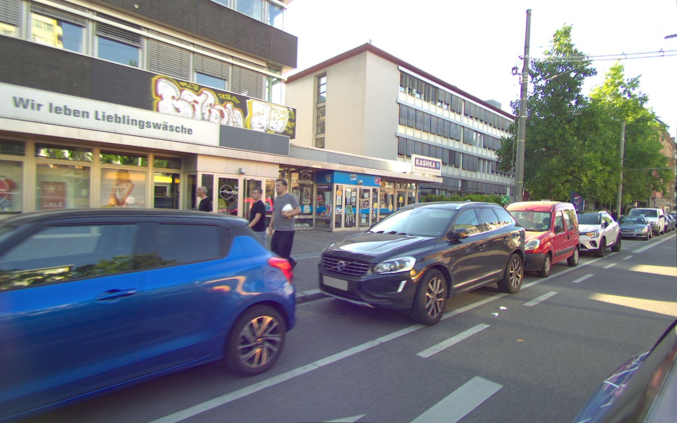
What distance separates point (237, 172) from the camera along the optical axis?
12.8 metres

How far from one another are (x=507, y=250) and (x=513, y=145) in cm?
2408

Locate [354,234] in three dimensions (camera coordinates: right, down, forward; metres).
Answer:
(0.33, 0.42, 5.65)

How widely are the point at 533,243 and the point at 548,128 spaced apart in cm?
2158

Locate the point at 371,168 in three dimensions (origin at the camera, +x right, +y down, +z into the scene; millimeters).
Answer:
(1832, -1848, 17275)

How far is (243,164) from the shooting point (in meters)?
12.9

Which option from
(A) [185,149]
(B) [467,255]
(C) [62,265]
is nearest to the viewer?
(C) [62,265]

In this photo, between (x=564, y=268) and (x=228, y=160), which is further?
(x=228, y=160)

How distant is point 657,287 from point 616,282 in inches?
25.1

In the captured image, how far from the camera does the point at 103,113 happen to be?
1001 cm

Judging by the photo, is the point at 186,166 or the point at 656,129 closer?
the point at 186,166

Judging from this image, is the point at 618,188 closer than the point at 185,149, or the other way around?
the point at 185,149

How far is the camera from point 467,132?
4553 cm

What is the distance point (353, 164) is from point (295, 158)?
5.08 m

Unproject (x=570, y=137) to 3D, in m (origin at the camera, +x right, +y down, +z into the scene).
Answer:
(16.58, -4.72, 24.54)

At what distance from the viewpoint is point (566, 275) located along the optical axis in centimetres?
821

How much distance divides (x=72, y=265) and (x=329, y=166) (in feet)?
40.8

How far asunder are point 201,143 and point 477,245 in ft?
31.1

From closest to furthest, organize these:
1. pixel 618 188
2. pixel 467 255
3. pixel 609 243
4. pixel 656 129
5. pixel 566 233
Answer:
1. pixel 467 255
2. pixel 566 233
3. pixel 609 243
4. pixel 618 188
5. pixel 656 129

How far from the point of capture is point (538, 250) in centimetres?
792

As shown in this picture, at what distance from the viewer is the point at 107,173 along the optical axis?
11.3m

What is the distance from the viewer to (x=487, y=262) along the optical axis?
593 centimetres

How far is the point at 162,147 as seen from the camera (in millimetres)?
10934
